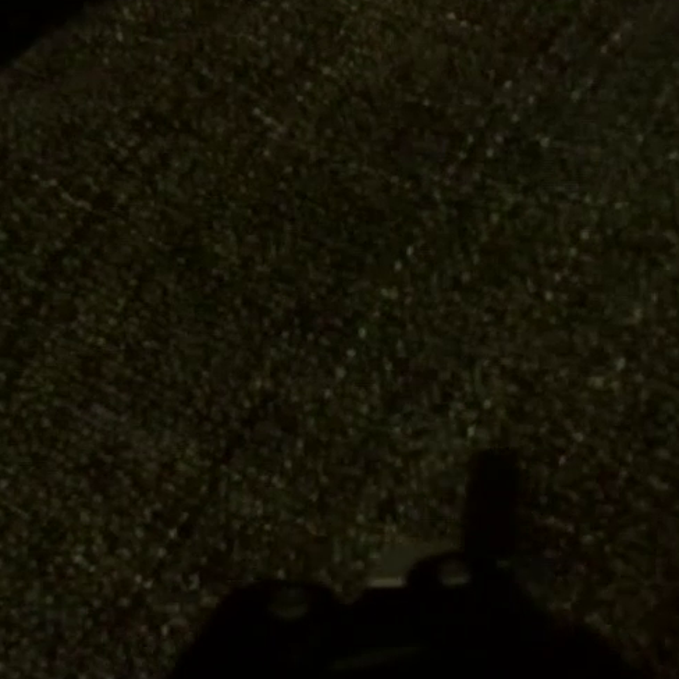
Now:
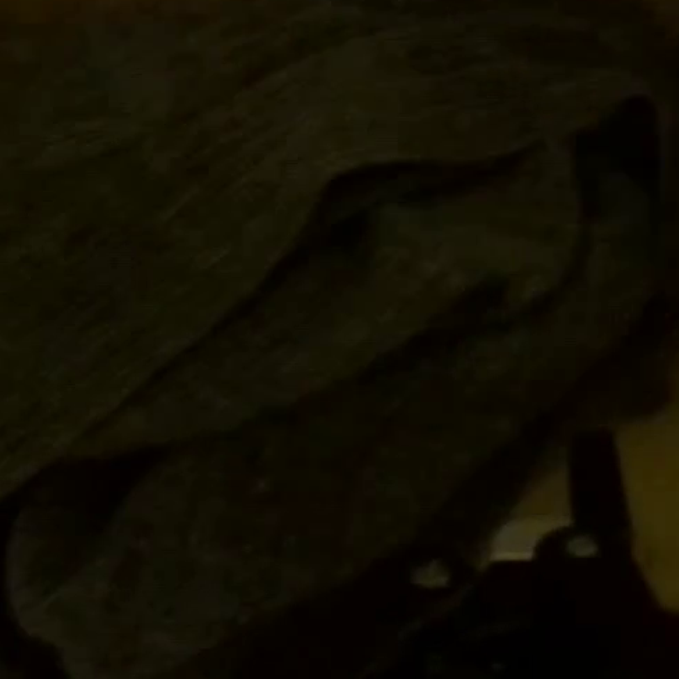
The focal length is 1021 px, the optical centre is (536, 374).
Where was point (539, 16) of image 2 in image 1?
out of view
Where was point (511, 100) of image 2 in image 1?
out of view
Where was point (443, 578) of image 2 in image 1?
on the gripper
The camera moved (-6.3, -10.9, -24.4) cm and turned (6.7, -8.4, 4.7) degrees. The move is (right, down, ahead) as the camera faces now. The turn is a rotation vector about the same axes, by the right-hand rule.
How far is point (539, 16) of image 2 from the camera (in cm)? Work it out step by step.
Match in image 1: out of view, so can't triangulate
Depth by eye ≈ 53.3 cm
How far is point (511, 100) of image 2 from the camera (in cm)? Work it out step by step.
Match in image 1: out of view, so can't triangulate
Depth by eye ≈ 51.1 cm
